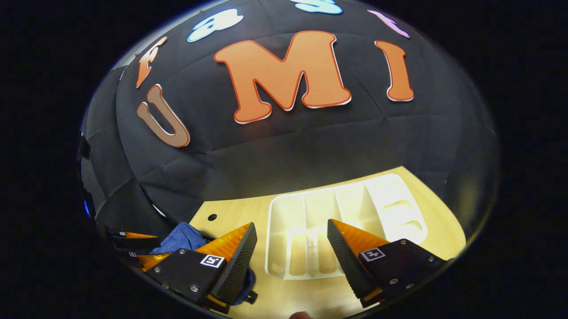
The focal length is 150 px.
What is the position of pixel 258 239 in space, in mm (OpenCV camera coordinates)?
(-87, 292, 413)

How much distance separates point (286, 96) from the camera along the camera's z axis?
0.33 meters

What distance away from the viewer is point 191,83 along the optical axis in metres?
0.28

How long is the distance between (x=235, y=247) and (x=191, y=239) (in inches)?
15.91

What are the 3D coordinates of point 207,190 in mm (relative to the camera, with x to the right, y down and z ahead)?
(-381, 147, 612)

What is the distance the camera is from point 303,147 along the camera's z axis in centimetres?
43.9

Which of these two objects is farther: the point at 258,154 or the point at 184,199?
the point at 184,199

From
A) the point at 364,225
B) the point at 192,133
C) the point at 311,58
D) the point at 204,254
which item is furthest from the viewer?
the point at 192,133

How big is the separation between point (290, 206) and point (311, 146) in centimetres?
21.6

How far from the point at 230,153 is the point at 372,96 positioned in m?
0.49

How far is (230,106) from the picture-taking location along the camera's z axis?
347 millimetres

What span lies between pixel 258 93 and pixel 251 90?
0.02 m

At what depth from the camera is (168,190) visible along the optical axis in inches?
22.77

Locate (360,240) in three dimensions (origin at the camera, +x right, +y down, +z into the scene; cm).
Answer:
(6.3, 7.2, 8.8)

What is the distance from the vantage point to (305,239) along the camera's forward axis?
1.207ft

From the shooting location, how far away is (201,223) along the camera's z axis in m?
0.52

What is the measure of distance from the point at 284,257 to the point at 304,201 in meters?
0.21

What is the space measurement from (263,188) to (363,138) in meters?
0.44

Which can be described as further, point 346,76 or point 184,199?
point 184,199

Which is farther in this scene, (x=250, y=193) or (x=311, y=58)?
(x=250, y=193)

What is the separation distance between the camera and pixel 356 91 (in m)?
0.30

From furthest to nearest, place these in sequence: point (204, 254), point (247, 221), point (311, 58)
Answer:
1. point (247, 221)
2. point (311, 58)
3. point (204, 254)

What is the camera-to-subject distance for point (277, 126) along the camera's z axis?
39.1 centimetres
